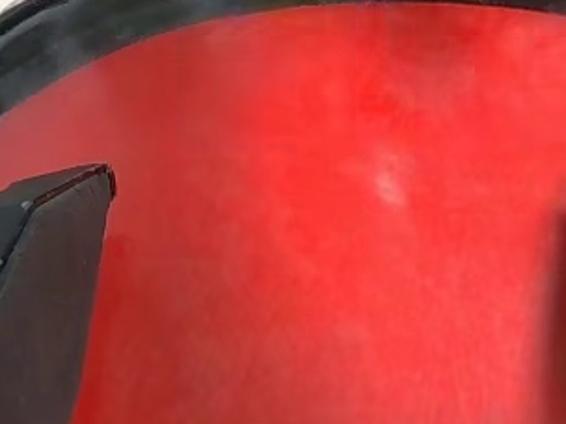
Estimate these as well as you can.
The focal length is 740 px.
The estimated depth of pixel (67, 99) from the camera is 5.1 inches.
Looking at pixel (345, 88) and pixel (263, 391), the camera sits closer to pixel (263, 391).
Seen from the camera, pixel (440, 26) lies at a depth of 5.0 inches.
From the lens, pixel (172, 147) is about 4.8 inches away.
